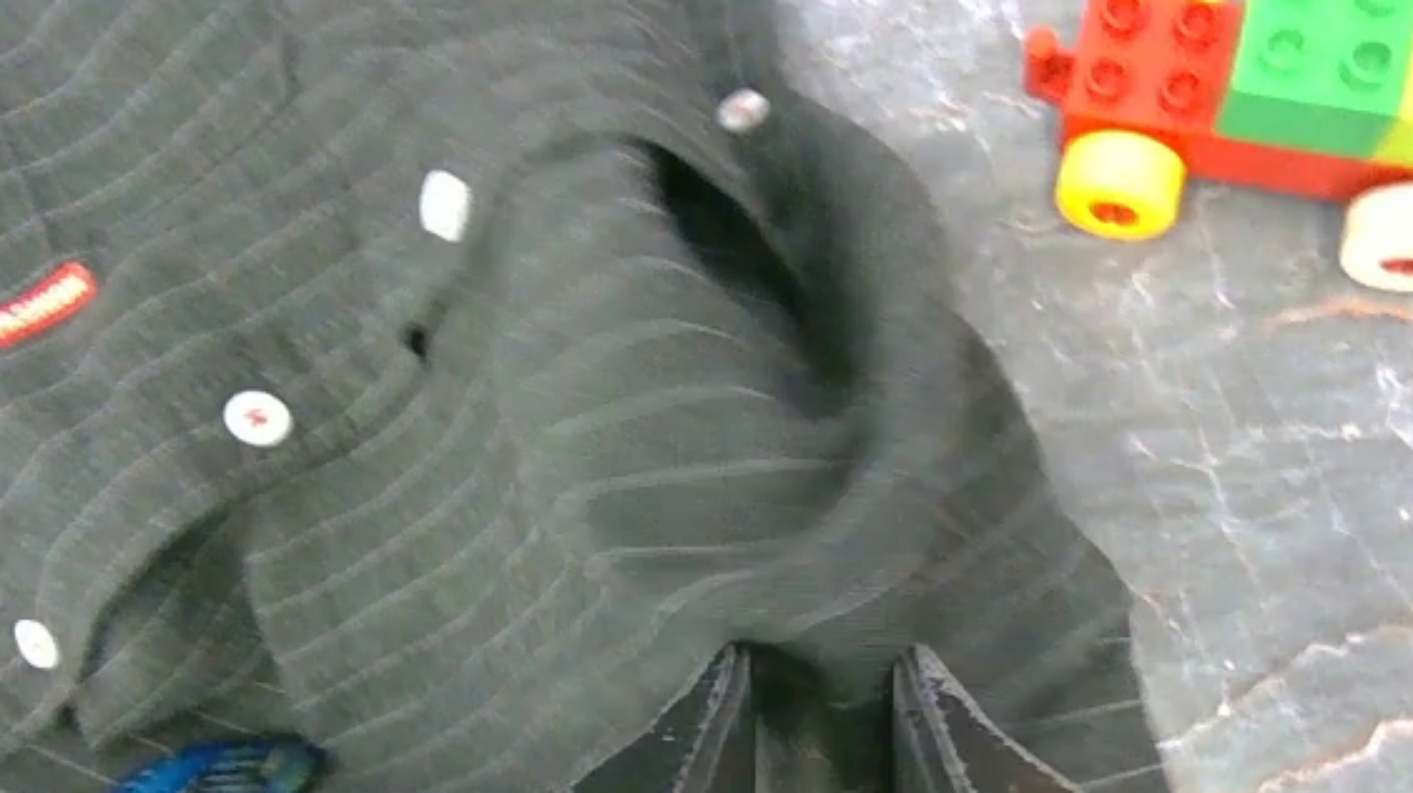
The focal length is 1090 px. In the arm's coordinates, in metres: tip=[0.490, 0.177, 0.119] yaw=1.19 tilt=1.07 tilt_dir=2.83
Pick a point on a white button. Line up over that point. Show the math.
White button: pixel (257, 415)
Going straight down, the gripper lands at: (821, 665)
Error right in the picture ≈ -0.119 m
Error up in the picture ≈ 0.053 m
Picture right, in the arm's axes = (cos(yaw), sin(yaw)) = (cos(1.19), sin(1.19)) = (0.372, 0.928)
Picture up, in the arm's axes = (-sin(yaw), cos(yaw)) = (-0.928, 0.372)
Move = error right × picture right + error up × picture up = -0.119 × (0.372, 0.928) + 0.053 × (-0.928, 0.372) = (-0.093, -0.091) m
Goal = tip + move = (0.490, 0.177) + (-0.093, -0.091) = (0.397, 0.086) m
Distance to move = √((-0.093)² + (-0.091)²) = 0.130 m
Lined up before the move (within 0.02 m)? 0.130 ≥ 0.02, so no
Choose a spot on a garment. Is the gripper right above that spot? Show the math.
Garment: pixel (390, 377)
Going straight down, the gripper lands at: (821, 665)
Error right in the picture ≈ -0.092 m
Error up in the picture ≈ 0.061 m
Picture right, in the arm's axes = (cos(yaw), sin(yaw)) = (cos(1.19), sin(1.19)) = (0.372, 0.928)
Picture up, in the arm's axes = (-sin(yaw), cos(yaw)) = (-0.928, 0.372)
Move = error right × picture right + error up × picture up = -0.092 × (0.372, 0.928) + 0.061 × (-0.928, 0.372) = (-0.091, -0.063) m
Goal = tip + move = (0.490, 0.177) + (-0.091, -0.063) = (0.399, 0.114) m
Distance to move = √((-0.091)² + (-0.063)²) = 0.111 m
Lined up (within 0.02 m)? 0.111 ≥ 0.02, so no
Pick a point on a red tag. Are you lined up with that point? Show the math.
Red tag: pixel (66, 289)
Going straight down, the gripper lands at: (821, 665)
Error right in the picture ≈ -0.161 m
Error up in the picture ≈ 0.080 m
Picture right, in the arm's axes = (cos(yaw), sin(yaw)) = (cos(1.19), sin(1.19)) = (0.372, 0.928)
Picture up, in the arm's axes = (-sin(yaw), cos(yaw)) = (-0.928, 0.372)
Move = error right × picture right + error up × picture up = -0.161 × (0.372, 0.928) + 0.080 × (-0.928, 0.372) = (-0.134, -0.120) m
Goal = tip + move = (0.490, 0.177) + (-0.134, -0.120) = (0.356, 0.057) m
Distance to move = √((-0.134)² + (-0.120)²) = 0.180 m
Lined up (within 0.02 m)? 0.180 ≥ 0.02, so no
